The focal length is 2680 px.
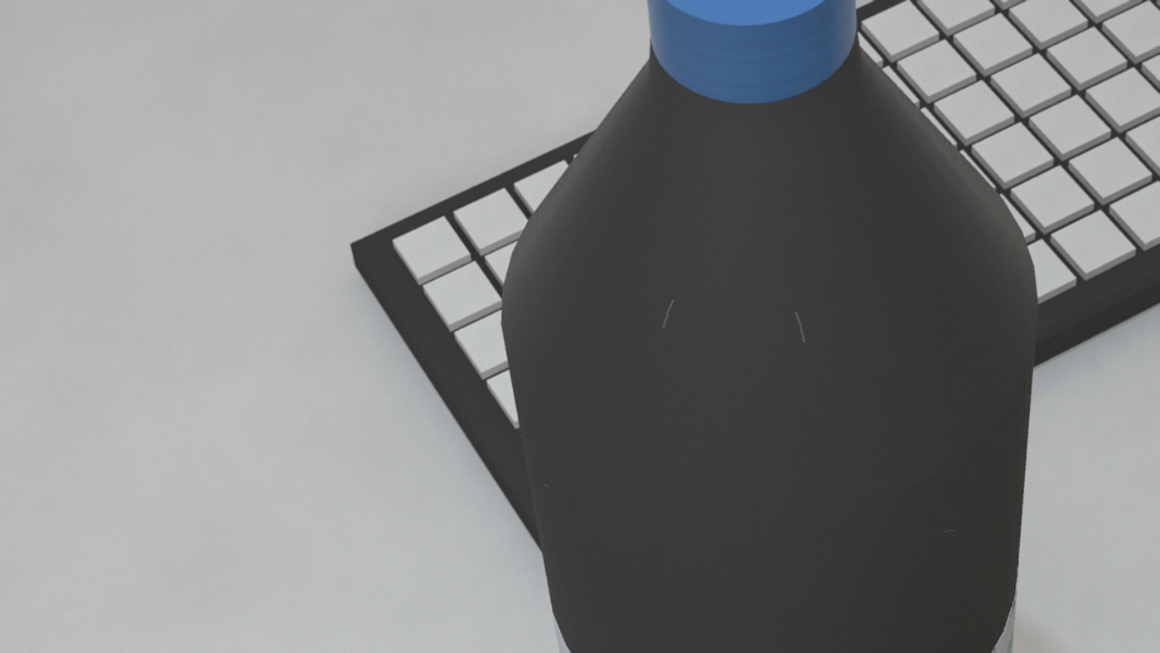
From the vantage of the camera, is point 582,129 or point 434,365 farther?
point 582,129

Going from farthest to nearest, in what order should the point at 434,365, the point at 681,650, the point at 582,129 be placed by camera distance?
the point at 582,129 > the point at 434,365 > the point at 681,650

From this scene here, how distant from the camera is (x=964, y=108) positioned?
750mm

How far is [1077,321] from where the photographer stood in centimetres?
70.6

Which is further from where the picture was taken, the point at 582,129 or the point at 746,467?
the point at 582,129

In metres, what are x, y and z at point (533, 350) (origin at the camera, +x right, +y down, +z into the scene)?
(-0.007, 0.004, 0.429)

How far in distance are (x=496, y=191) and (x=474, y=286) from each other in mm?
37

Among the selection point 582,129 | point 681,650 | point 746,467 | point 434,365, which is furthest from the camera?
point 582,129

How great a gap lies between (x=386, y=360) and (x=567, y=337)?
1.045 ft

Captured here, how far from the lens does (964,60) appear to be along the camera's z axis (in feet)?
2.50

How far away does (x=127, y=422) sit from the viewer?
72.9 centimetres

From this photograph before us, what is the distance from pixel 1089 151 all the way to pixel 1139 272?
0.04 meters

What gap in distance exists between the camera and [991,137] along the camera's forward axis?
74.2cm

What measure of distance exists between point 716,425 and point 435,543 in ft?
0.97

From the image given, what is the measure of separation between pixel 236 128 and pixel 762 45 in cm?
44.0

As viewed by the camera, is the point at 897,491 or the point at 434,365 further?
the point at 434,365

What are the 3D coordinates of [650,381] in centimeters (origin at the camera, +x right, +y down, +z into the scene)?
(1.1, 0.8, 41.0)

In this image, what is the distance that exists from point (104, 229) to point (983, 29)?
10.20 inches

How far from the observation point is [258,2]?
2.706 feet

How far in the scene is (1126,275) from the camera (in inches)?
28.04

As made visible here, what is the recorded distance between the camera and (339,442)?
71.9 centimetres

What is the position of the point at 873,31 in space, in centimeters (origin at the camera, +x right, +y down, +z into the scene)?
(8.5, -8.5, 77.1)

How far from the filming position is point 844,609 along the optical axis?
0.44m
